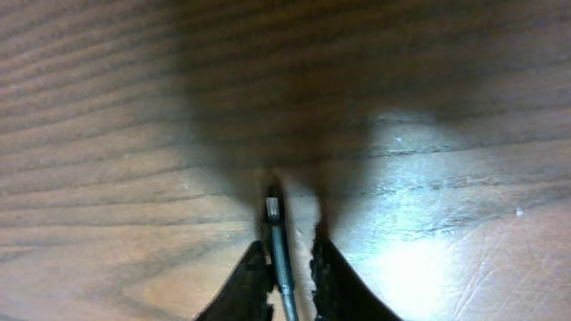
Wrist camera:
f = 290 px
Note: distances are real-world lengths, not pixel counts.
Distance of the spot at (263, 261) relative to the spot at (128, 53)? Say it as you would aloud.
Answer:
seventy-one millimetres
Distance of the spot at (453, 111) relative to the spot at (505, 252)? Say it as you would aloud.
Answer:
fifty-one millimetres
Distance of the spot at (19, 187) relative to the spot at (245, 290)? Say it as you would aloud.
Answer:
ninety-one millimetres
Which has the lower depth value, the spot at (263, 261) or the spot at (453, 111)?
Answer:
the spot at (453, 111)
